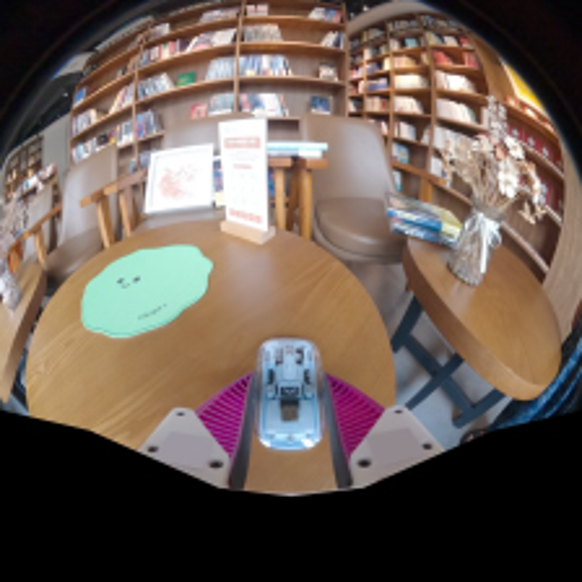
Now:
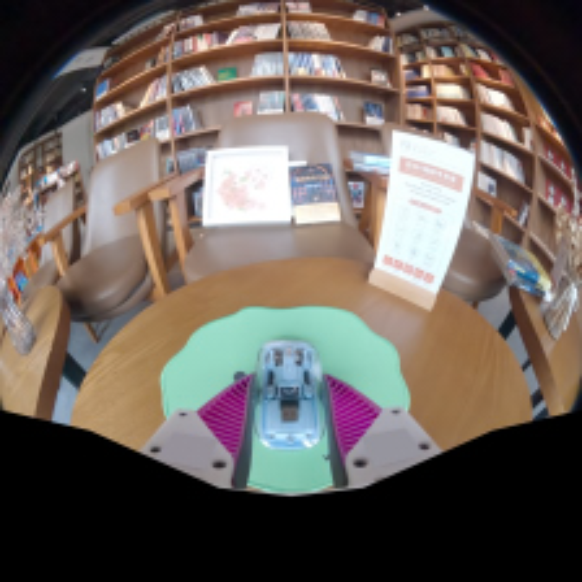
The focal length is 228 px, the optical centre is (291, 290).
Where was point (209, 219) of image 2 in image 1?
[150, 207]
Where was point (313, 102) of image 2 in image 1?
[259, 101]
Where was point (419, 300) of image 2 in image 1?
[254, 237]
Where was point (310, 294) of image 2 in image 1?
[178, 240]
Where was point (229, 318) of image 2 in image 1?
[128, 256]
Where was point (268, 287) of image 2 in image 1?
[157, 239]
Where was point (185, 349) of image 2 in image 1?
[102, 274]
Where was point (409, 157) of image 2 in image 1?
[230, 136]
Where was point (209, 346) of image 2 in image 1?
[113, 271]
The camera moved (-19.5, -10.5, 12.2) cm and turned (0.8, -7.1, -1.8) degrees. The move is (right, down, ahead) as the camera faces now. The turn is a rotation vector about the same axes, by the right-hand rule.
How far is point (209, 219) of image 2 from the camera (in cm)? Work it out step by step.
In image 1: (150, 207)
Lens distortion: too large to triangulate
Depth by eye ≈ 70.8 cm
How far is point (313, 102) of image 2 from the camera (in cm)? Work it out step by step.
In image 1: (259, 101)
Lens distortion: too large to triangulate
Depth by eye ≈ 119.4 cm
